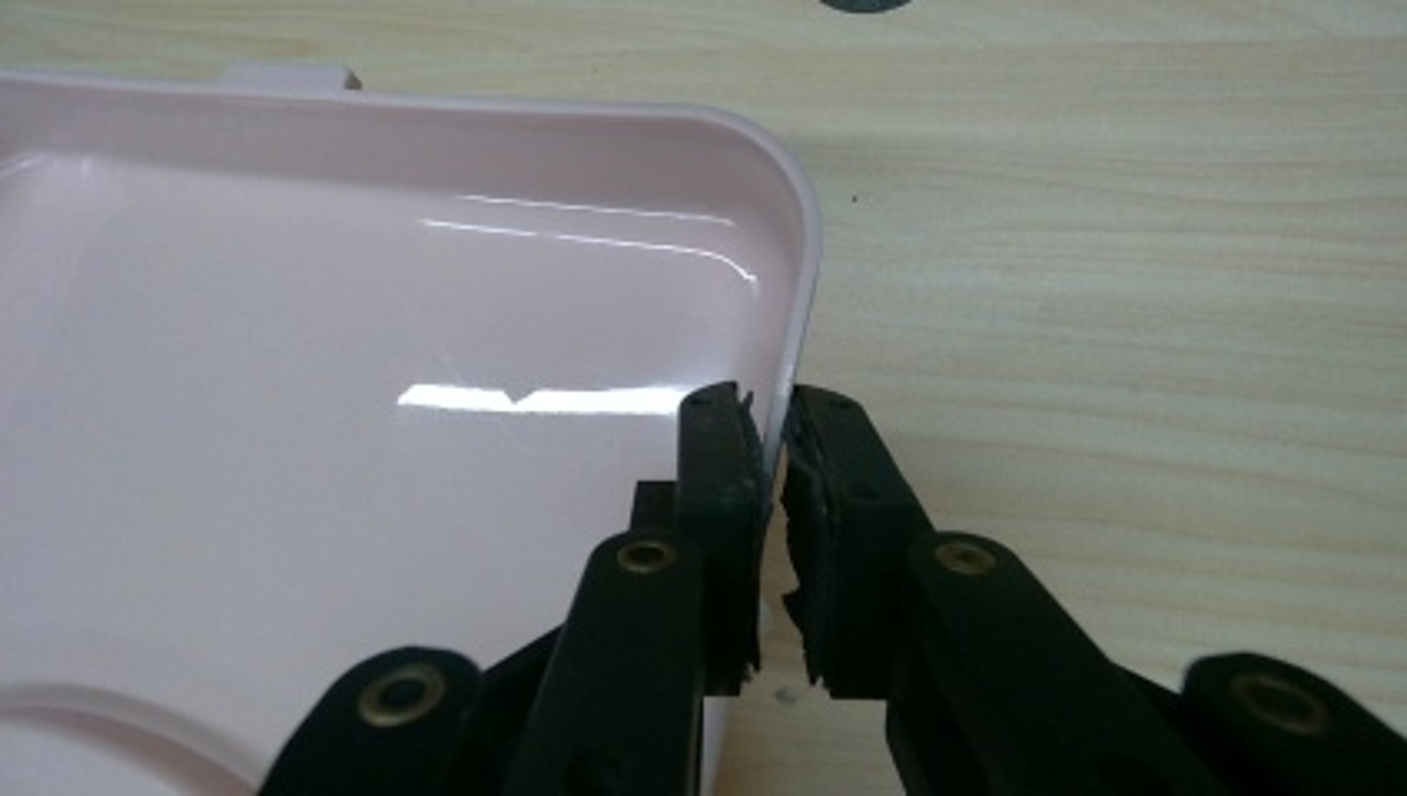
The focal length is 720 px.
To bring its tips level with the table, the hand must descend 9.5 cm.
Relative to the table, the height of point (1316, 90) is 0.0 cm.
